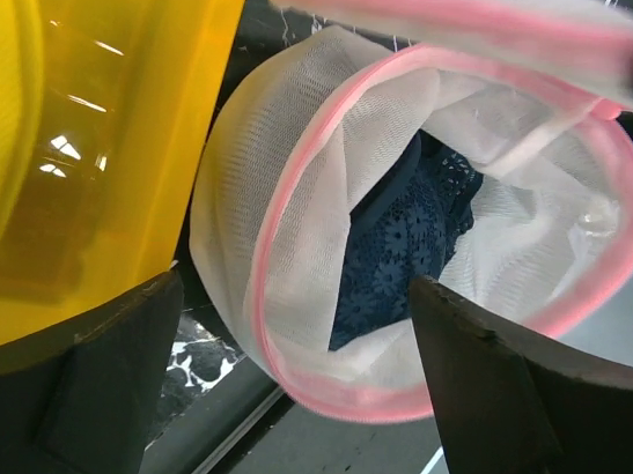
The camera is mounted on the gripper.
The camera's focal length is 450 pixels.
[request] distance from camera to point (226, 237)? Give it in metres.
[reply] 0.166 metres
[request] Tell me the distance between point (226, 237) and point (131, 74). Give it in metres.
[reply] 0.087 metres
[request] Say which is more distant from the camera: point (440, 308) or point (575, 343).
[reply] point (575, 343)
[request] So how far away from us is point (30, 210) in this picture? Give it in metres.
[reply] 0.172 metres
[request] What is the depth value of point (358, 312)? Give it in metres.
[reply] 0.184 metres
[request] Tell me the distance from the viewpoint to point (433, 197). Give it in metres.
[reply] 0.205 metres
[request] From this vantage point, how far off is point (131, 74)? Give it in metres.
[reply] 0.189 metres
